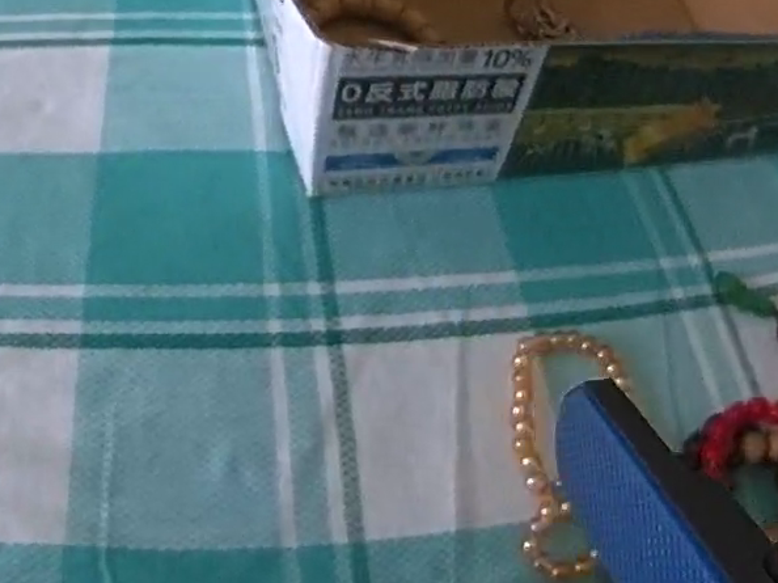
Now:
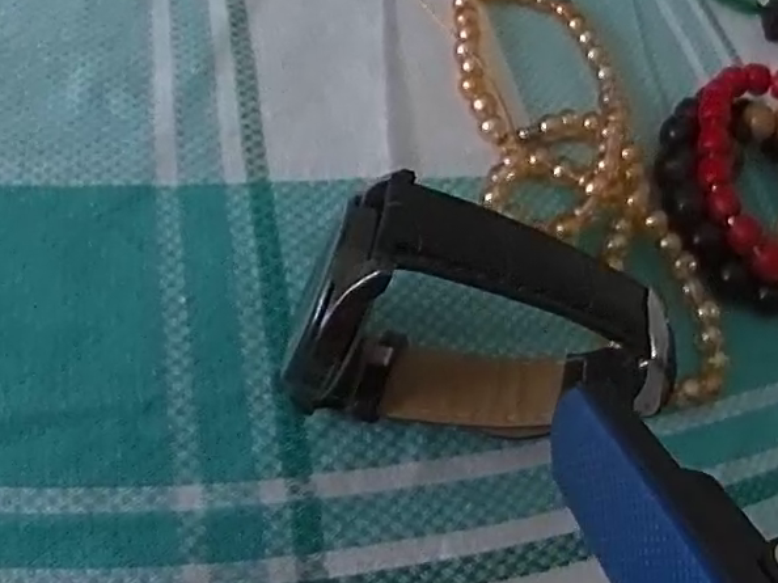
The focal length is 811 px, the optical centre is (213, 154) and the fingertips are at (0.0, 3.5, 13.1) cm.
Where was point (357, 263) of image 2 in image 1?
out of view
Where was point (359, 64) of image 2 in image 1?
[435, 431]
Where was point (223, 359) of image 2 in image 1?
out of view
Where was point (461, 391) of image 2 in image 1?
out of view
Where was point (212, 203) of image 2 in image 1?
[323, 561]
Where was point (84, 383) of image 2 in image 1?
out of view
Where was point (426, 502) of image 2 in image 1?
out of view
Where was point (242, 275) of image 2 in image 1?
out of view
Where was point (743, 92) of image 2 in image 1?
[742, 428]
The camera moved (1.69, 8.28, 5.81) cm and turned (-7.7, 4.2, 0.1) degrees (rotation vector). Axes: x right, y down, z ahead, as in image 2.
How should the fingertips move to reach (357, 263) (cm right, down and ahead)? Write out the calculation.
Same point in image 1: out of view, so can't triangulate
Depth by eye ≈ 12.8 cm
Right of the camera = (x − centre x) × depth / focal length = (357 − 213) × 12.8 / 811 = 2.3 cm
Down from the camera = (y − centre y) × depth / focal length = (263 − 154) × 12.8 / 811 = 1.7 cm
From the fingertips = (right, down, depth) − fingertips = (2.3, 1.7, 12.8) − (0.0, 3.5, 13.1) = (2.3, -1.8, -0.3) cm
Between the fingers? maybe
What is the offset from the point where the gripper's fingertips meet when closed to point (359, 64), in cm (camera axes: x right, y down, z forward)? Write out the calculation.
Same point in image 1: (435, 431)
Lens distortion: too large to triangulate
Depth by eye ≈ 21.6 cm
Right of the camera = (x − centre x) × depth / focal length = (359 − 213) × 21.6 / 811 = 3.9 cm
Down from the camera = (y − centre y) × depth / focal length = (64 − 154) × 21.6 / 811 = -2.4 cm
From the fingertips = (right, down, depth) − fingertips = (3.9, -2.4, 21.6) − (0.0, 3.5, 13.1) = (3.9, -5.9, 8.5) cm
Between the fingers? no
